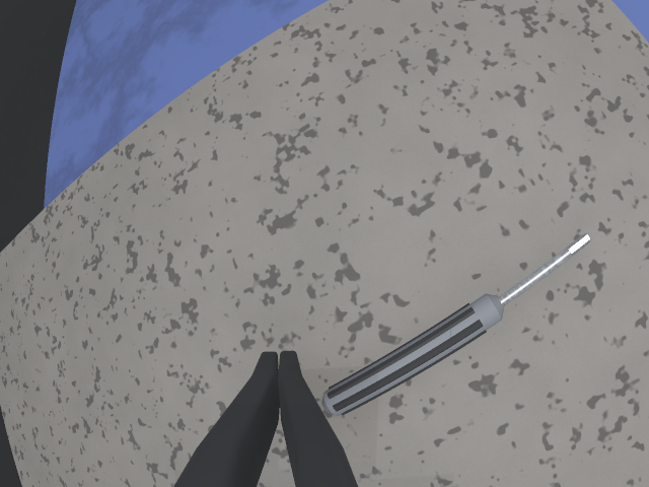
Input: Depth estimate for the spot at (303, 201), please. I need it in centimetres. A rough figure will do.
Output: 18 cm, roughly.
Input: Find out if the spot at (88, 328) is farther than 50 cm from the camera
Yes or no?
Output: no
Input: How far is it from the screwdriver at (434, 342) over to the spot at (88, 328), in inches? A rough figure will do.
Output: ~8 in
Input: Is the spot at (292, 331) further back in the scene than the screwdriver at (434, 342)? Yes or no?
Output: yes
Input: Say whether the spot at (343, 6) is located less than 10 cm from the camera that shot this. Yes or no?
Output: no
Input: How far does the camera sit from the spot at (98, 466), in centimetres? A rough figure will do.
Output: The depth is 20 cm.
